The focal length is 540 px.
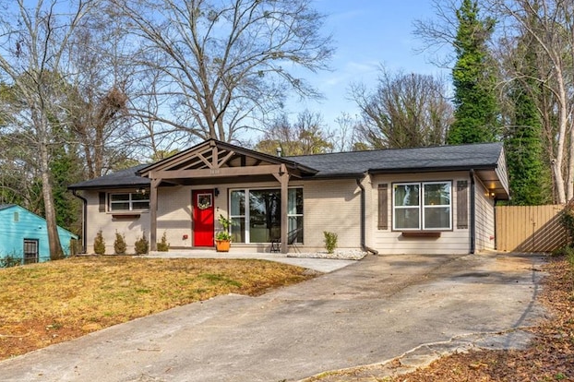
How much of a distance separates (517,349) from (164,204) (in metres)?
15.0

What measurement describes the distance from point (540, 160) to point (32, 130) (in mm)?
25245

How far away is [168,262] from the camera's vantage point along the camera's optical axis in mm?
13618

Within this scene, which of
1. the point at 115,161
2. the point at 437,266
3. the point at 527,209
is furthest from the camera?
the point at 115,161

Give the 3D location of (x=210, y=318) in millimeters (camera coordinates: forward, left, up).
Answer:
(7834, 1103, -1851)

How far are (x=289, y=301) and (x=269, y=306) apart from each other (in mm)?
519

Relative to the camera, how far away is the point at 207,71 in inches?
1130

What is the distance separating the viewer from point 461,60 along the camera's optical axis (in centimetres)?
2933

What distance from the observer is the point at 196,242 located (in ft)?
60.8

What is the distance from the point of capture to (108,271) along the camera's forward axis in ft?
38.5

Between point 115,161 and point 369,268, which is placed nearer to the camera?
point 369,268

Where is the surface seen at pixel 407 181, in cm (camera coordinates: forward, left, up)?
(1578, -352, 28)

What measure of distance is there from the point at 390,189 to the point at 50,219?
41.4ft

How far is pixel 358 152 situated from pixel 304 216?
4376 mm

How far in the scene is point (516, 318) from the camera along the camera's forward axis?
6.87 m

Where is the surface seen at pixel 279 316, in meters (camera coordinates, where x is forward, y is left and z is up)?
(7.83, 0.11, -1.81)

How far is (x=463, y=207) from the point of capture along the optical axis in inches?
597

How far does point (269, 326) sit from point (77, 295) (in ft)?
12.5

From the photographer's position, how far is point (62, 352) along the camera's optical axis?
630 cm

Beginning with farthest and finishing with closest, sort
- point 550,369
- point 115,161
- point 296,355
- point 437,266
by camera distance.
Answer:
point 115,161 > point 437,266 > point 296,355 > point 550,369

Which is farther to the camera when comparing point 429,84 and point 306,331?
point 429,84

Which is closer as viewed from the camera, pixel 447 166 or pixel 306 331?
pixel 306 331

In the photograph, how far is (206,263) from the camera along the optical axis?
1309 cm
